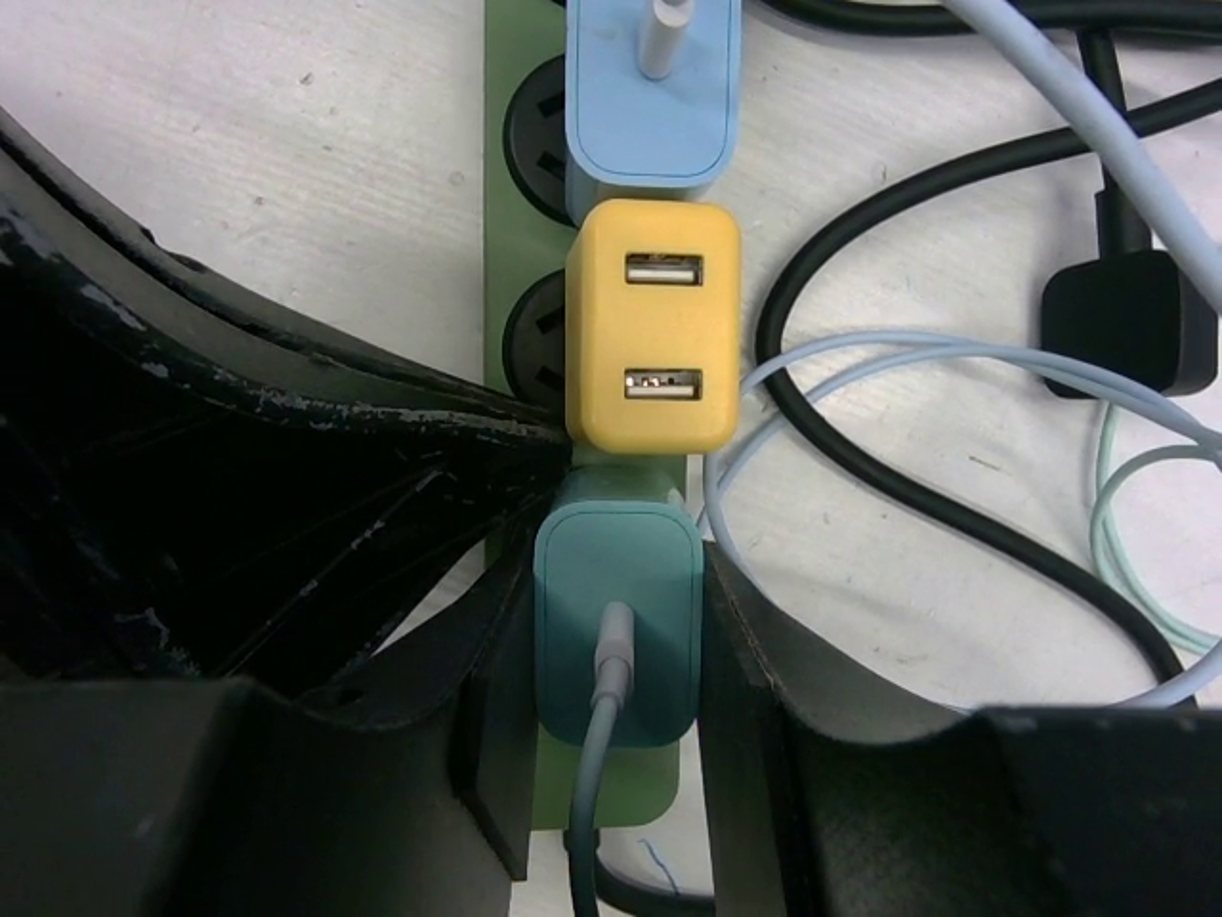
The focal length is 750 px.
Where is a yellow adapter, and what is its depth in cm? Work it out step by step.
Location: (655, 266)
Opposite edges: (653, 201), (653, 453)
Size in pixels = 453 − 201 = 252 px
Real size ≈ 4.0 cm
Depth = focal length × real size ÷ size in pixels = 750 × 4.0 ÷ 252 = 11.9 cm
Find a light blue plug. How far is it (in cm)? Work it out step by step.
Location: (646, 138)
Opposite edges: (566, 112), (737, 112)
Size in pixels = 737 − 566 = 171 px
Real size ≈ 2.7 cm
Depth = focal length × real size ÷ size in pixels = 750 × 2.7 ÷ 171 = 11.8 cm
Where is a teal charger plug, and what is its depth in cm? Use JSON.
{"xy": [617, 539], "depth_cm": 12.2}
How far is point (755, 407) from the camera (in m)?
0.20
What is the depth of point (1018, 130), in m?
0.20
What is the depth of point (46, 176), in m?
0.08
